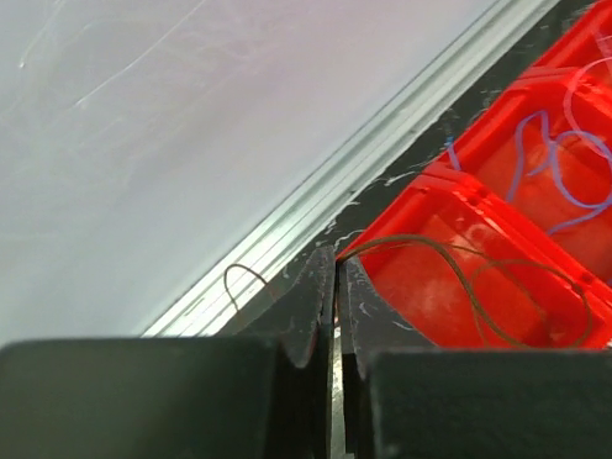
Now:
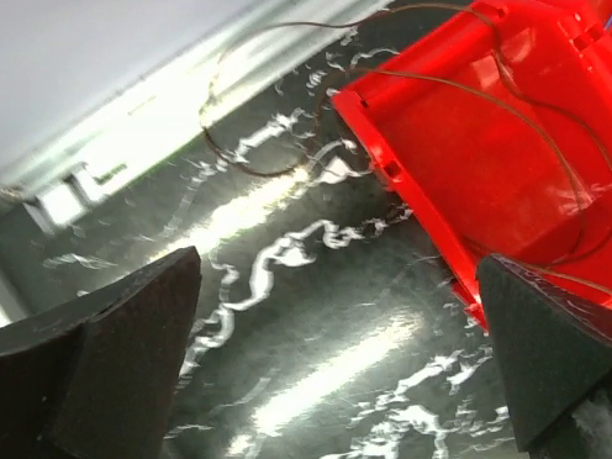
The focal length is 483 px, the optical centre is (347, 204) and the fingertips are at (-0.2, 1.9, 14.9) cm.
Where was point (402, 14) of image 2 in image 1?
[366, 203]
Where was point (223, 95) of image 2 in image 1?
[249, 285]
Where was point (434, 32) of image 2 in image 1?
[385, 212]
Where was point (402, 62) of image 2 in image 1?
[365, 237]
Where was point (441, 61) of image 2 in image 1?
[392, 231]
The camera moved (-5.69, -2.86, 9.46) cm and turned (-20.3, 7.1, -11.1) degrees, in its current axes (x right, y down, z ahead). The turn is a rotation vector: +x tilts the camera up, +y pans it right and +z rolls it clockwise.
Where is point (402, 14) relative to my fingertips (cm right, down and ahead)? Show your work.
In image 1: (366, 203)
Lens distortion: small
Corrected for the turn = (366, 203) rotated by (20.3, -7.1, 11.1) degrees = (322, 23)
Shift in x = 322 − 402 = -80 px
Pixels from centre = 322 − 347 = -25 px
Depth = (focal length × move right − pixels from centre × move ahead) ÷ shift = (483 × (-5.69) − (-25) × 9.46) ÷ (-80) = (-2748.27 − (-236.5)) ÷ (-80) = -2511.77 ÷ (-80) = 31.4 cm
Right of the camera ≈ 3.6 cm
Down from the camera ≈ -12.5 cm
From the fingertips = (right, down, depth) − fingertips = (3.6, -12.5, 31.4) − (-0.2, 1.9, 14.9) = (3.8, -14.4, 16.5) cm
Would closing now pinch that exact spot? no
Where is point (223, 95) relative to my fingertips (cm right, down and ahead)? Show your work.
In image 1: (249, 285)
Lens distortion: small
Corrected for the turn = (249, 285) rotated by (20.3, -7.1, 11.1) degrees = (186, 85)
Shift in x = 186 − 223 = -37 px
Pixels from centre = 186 − 347 = -161 px
Depth = (focal length × move right − pixels from centre × move ahead) ÷ shift = (483 × (-5.69) − (-161) × 9.46) ÷ (-37) = (-2748.27 − (-1523.06)) ÷ (-37) = -1225.21 ÷ (-37) = 33.1 cm
Right of the camera = (x − centre x) × depth ÷ focal length = (223 − 347) × 33.1 ÷ 483 = -8.5 cm
Down from the camera = (y − centre y) × depth ÷ focal length = (95 − 204) × 33.1 ÷ 483 = -7.5 cm
From the fingertips = (right, down, depth) − fingertips = (-8.5, -7.5, 33.1) − (-0.2, 1.9, 14.9) = (-8.3, -9.4, 18.2) cm
Would closing now pinch that exact spot? no
